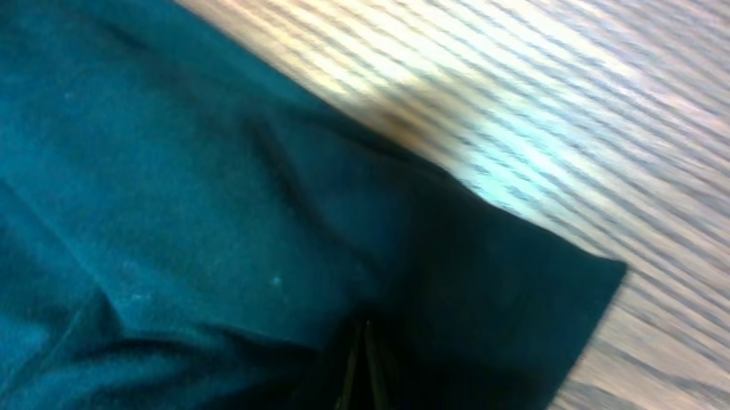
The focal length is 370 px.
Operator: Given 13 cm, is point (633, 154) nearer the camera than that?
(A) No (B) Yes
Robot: B
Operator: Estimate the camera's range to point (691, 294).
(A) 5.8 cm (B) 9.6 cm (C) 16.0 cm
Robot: B
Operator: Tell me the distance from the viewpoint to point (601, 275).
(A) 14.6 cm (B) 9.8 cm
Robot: B
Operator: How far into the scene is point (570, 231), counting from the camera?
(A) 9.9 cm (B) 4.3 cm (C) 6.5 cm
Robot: A
